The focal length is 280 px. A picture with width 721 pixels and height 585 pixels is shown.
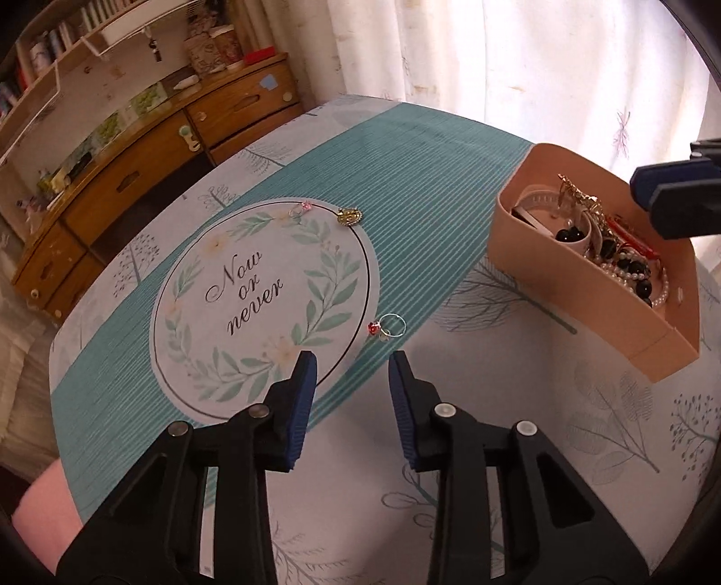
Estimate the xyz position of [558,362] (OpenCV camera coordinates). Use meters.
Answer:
(0.122, 0.047, 0.127)

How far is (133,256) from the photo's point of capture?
264 millimetres

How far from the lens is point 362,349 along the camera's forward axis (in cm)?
15.8

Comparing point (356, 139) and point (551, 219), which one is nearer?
point (551, 219)

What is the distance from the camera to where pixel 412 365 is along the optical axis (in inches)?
5.78

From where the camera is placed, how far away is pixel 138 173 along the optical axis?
0.56 meters

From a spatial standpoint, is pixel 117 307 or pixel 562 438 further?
pixel 117 307

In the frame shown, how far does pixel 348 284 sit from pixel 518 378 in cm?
12.3

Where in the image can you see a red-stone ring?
(386, 327)

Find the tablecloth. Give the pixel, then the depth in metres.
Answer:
(451, 189), 0.219 metres

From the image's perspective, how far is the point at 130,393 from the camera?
163 mm

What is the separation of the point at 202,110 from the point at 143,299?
0.65 m

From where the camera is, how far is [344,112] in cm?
35.1

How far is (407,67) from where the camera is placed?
39.7cm

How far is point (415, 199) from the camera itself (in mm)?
219

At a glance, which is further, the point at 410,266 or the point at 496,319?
the point at 410,266

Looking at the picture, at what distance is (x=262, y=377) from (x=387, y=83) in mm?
649

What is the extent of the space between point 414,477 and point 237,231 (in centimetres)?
23.9

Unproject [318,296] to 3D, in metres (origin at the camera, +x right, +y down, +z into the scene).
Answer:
(-0.023, 0.009, 0.183)
